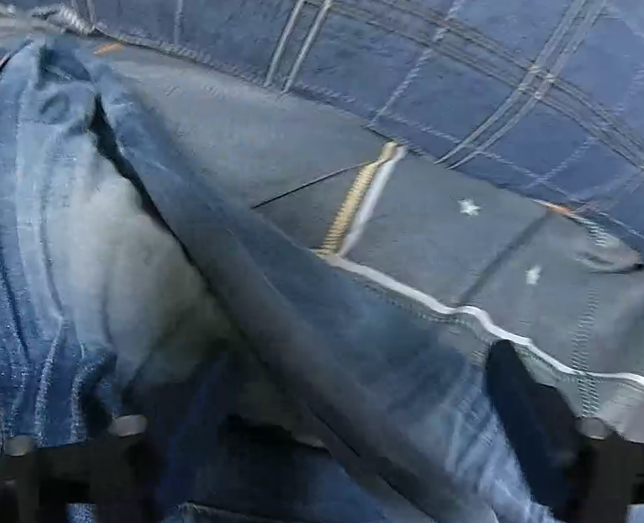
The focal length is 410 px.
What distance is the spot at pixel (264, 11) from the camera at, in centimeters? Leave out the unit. 20.1
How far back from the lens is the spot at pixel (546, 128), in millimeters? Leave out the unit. 254
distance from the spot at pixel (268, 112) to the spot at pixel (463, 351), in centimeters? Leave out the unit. 18.5
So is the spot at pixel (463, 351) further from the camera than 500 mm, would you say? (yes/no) no
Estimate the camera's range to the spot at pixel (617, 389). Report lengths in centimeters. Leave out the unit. 25.8
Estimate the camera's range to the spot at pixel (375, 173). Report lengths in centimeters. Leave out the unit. 25.5
